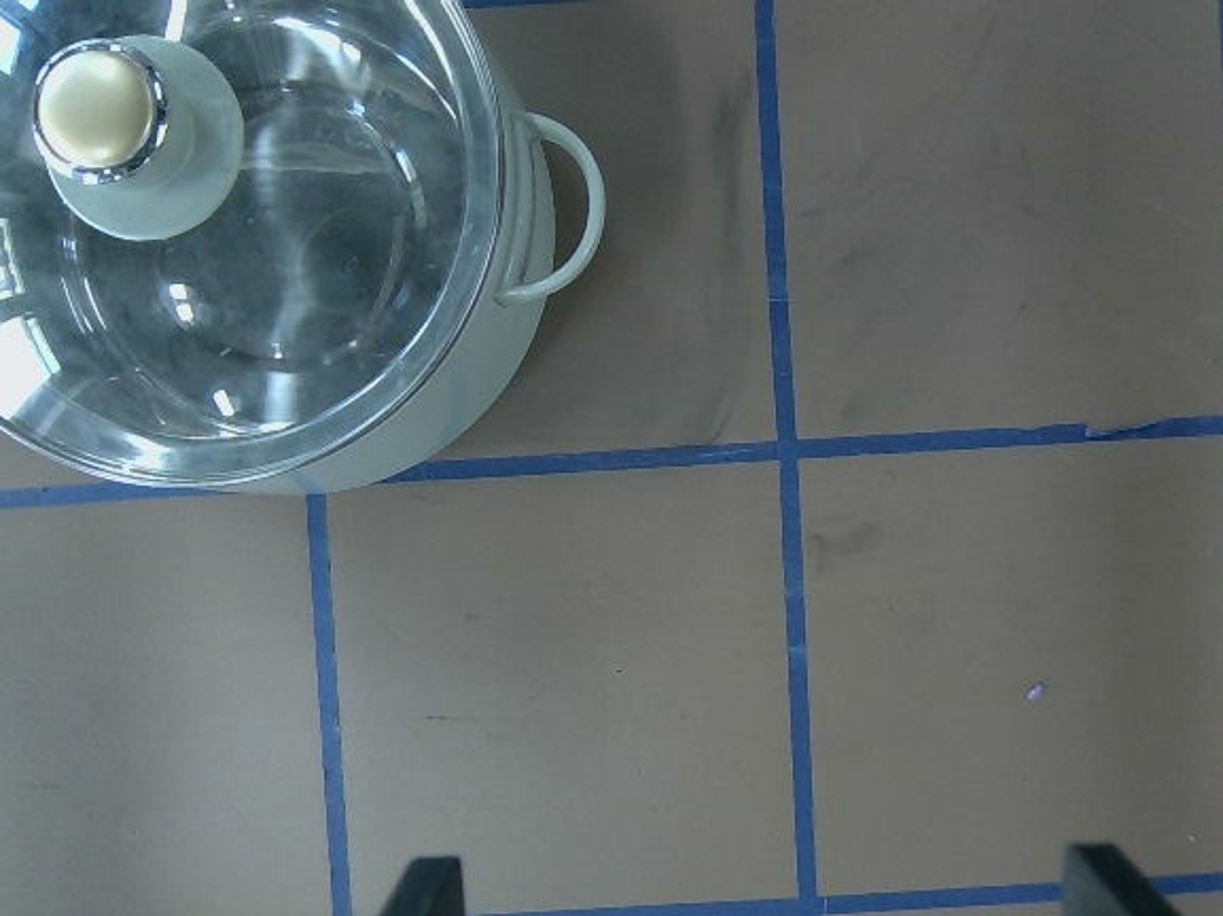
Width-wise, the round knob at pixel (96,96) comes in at 1.4 inches.
